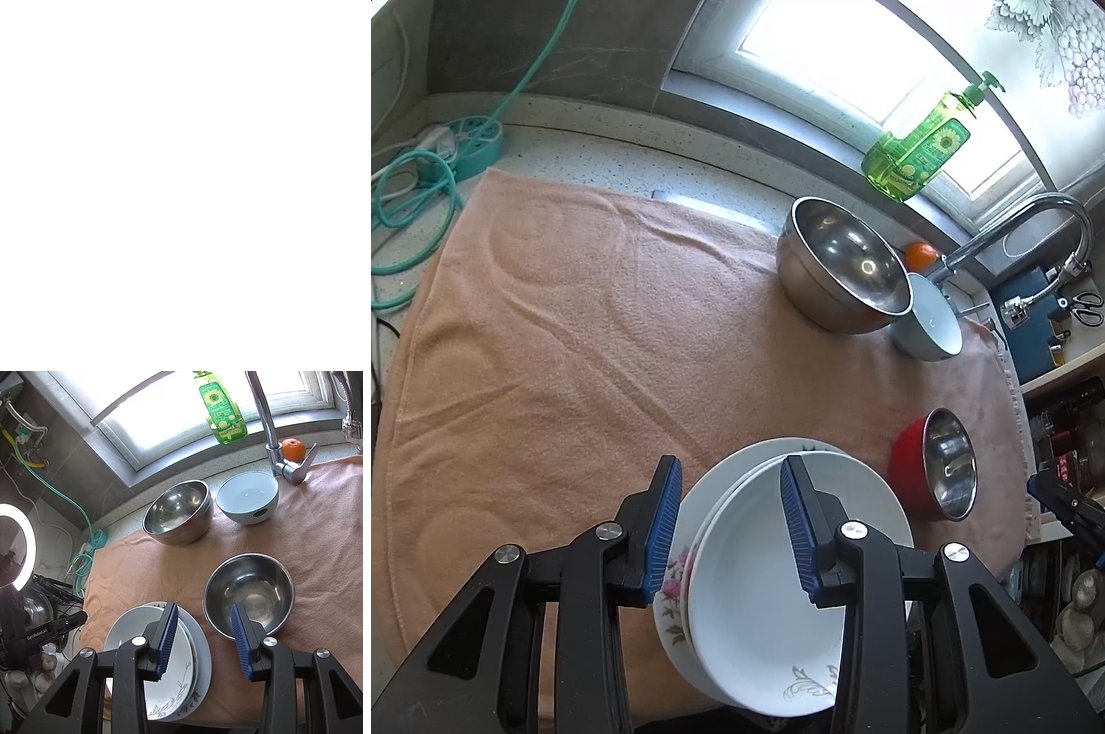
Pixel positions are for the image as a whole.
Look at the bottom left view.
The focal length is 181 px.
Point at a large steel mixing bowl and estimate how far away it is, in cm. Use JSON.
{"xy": [178, 512], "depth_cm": 37.0}
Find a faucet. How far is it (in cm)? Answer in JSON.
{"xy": [264, 416], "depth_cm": 23.8}
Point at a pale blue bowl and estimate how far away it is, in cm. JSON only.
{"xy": [248, 498], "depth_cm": 30.8}
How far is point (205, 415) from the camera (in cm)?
35.0
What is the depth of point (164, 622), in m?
0.097
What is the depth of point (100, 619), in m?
0.374
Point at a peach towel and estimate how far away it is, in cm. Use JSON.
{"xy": [334, 539], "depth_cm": 23.0}
